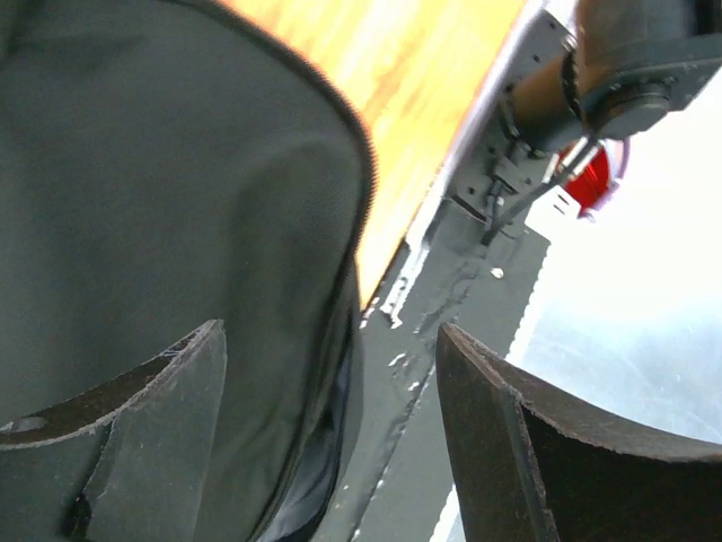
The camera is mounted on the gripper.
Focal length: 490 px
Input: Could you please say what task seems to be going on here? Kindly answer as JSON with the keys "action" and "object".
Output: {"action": "handling", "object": "dark fabric item, possibly a bag or garment"}
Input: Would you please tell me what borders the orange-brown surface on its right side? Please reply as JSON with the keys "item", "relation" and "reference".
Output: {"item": "silvery strip", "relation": "next to", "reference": "orange-brown surface"}
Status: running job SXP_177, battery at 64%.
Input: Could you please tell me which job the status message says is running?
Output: SXP_177
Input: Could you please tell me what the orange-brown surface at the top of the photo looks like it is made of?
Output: Wood
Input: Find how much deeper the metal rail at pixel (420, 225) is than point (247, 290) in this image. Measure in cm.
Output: about 13.5cm
